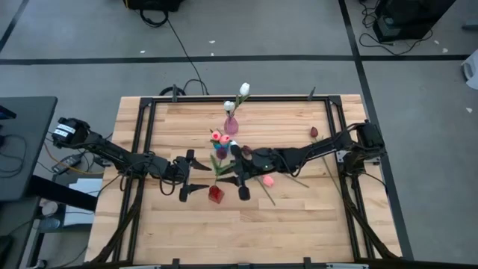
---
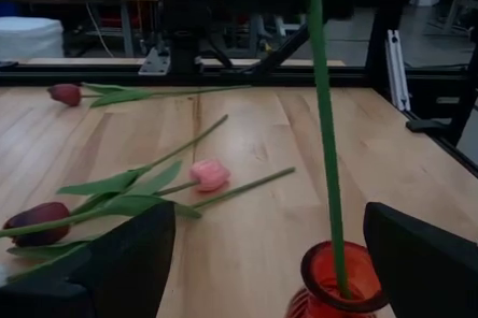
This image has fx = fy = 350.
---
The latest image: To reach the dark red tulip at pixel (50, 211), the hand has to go left.
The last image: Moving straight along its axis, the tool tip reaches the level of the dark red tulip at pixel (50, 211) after 167mm.
